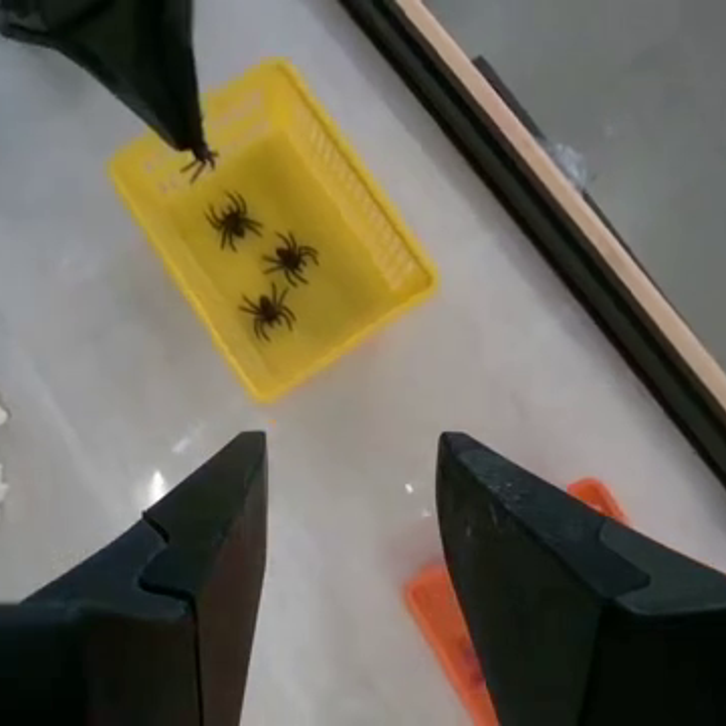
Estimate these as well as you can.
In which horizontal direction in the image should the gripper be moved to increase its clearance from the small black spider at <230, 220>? right
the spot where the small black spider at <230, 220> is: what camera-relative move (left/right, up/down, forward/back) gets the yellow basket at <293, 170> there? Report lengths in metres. 0.037 m left, then 0.030 m down, then 0.002 m back
